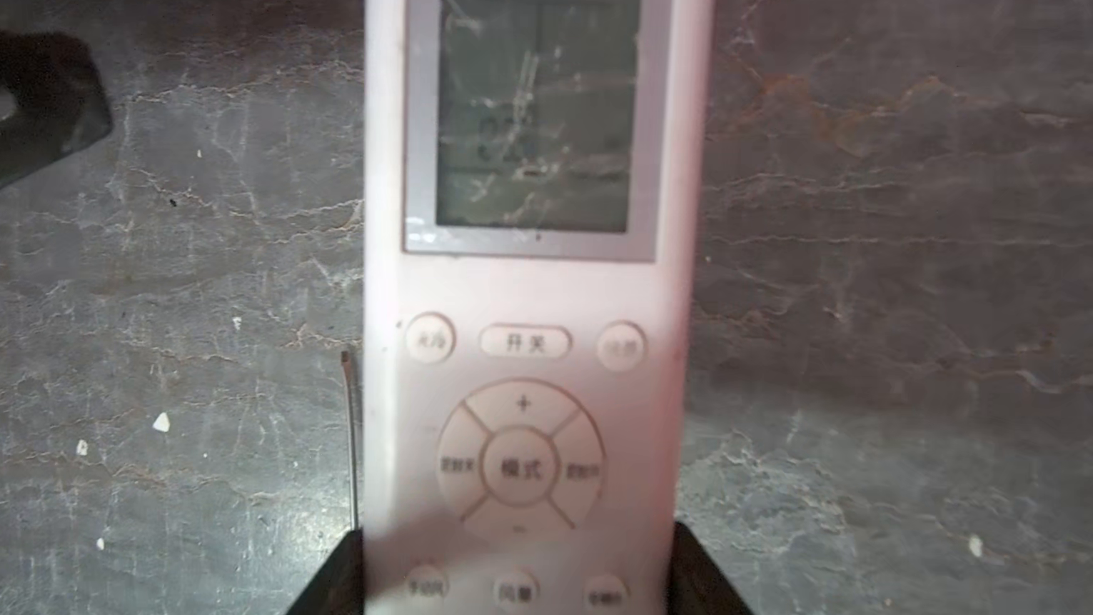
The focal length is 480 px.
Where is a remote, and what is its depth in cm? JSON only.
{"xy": [532, 312], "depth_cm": 7.3}
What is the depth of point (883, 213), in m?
0.171
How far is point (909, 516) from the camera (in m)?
0.163
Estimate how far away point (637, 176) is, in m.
0.071
